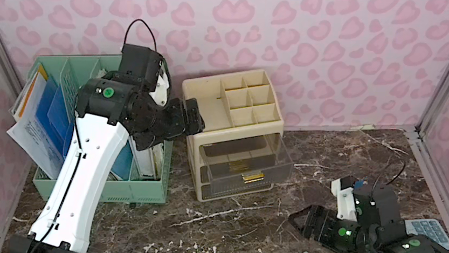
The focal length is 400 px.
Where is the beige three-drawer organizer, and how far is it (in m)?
(238, 149), 0.973 m
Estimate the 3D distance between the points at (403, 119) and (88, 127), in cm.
105.4
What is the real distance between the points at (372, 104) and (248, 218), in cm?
53.3
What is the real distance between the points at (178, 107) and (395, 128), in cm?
83.7
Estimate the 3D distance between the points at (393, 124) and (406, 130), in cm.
4.1
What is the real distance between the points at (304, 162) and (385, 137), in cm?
27.5
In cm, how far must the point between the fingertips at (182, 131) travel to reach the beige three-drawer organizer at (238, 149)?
19.9
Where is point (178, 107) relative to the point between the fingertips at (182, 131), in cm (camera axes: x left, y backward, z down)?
0.2, 10.3, -3.5
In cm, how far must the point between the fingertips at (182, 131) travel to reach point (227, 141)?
11.9
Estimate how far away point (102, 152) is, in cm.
53.0
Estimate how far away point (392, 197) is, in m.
0.64
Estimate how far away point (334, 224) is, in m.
0.75
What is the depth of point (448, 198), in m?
1.12
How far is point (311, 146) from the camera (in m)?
1.20
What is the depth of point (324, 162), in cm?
115.9
